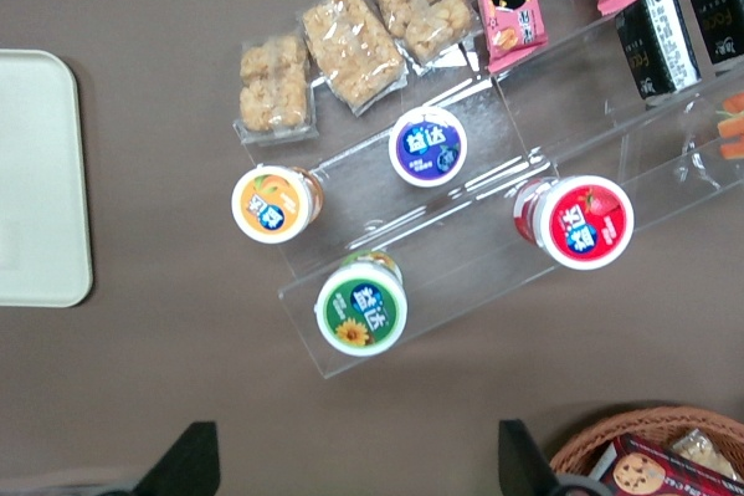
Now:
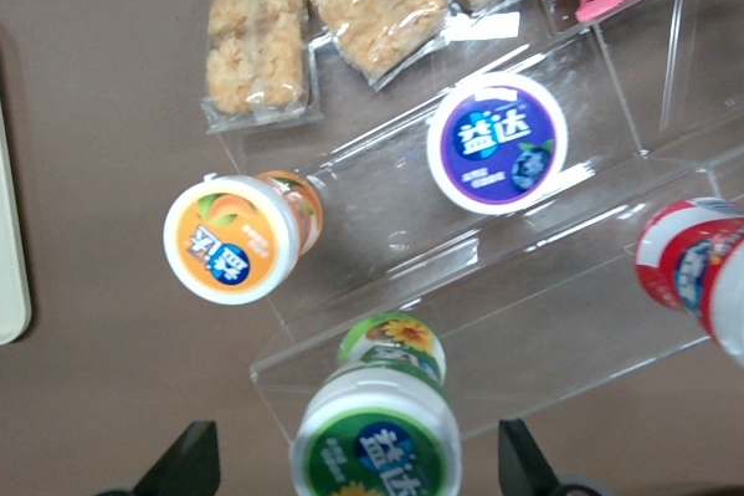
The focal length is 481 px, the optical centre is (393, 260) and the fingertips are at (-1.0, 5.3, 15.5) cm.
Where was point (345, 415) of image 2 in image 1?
[345, 281]
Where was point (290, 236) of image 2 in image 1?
[308, 201]
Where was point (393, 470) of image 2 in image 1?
[370, 311]
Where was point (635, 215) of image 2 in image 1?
[512, 189]
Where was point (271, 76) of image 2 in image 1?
[286, 106]
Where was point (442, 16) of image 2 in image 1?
[401, 67]
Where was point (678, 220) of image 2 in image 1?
[531, 189]
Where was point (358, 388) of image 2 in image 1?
[352, 268]
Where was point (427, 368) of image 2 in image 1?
[389, 271]
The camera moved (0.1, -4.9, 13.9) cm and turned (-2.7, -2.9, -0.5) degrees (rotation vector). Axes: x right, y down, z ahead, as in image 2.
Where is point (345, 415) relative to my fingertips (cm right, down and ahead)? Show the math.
Match in image 1: (345, 281)
Lens distortion: small
Corrected for the turn = (345, 281) rotated by (2.7, 2.9, 0.5) degrees = (369, 258)
Parallax in y = 258 - 415 = -157 px
Pixels from centre = 258 - 260 = -2 px
Depth = (focal length * move down - pixels from centre * move ahead) / parallax = (481 * (-4.9) - (-2) * 13.9) / (-157) = (-2356.9 - (-27.8)) / (-157) = -2329.1 / (-157) = 14.8 cm
Right of the camera = (x - centre x) * depth / focal length = (345 - 393) * 14.8 / 481 = -1.5 cm
Down from the camera = (y - centre y) * depth / focal length = (415 - 260) * 14.8 / 481 = 4.8 cm
From the fingertips = (right, down, depth) - fingertips = (-1.5, 4.8, 14.8) - (-1.0, 5.3, 15.5) = (-0.5, -0.5, -0.7) cm
Would the fingertips close on that exact spot? yes
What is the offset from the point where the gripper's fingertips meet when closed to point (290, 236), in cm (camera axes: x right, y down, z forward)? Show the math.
Match in image 1: (308, 201)
Lens distortion: small
Corrected for the turn = (308, 201) rotated by (2.7, 2.9, 0.5) degrees = (333, 178)
Parallax in y = 178 - 236 = -58 px
Pixels from centre = 178 - 260 = -82 px
Depth = (focal length * move down - pixels from centre * move ahead) / parallax = (481 * (-4.9) - (-82) * 13.9) / (-58) = (-2356.9 - (-1139.8)) / (-58) = -1217.1 / (-58) = 21.0 cm
Right of the camera = (x - centre x) * depth / focal length = (290 - 393) * 21.0 / 481 = -4.5 cm
Down from the camera = (y - centre y) * depth / focal length = (236 - 260) * 21.0 / 481 = -1.0 cm
From the fingertips = (right, down, depth) - fingertips = (-4.5, -1.0, 21.0) - (-1.0, 5.3, 15.5) = (-3.5, -6.3, 5.5) cm
Would the fingertips close on that exact spot? no
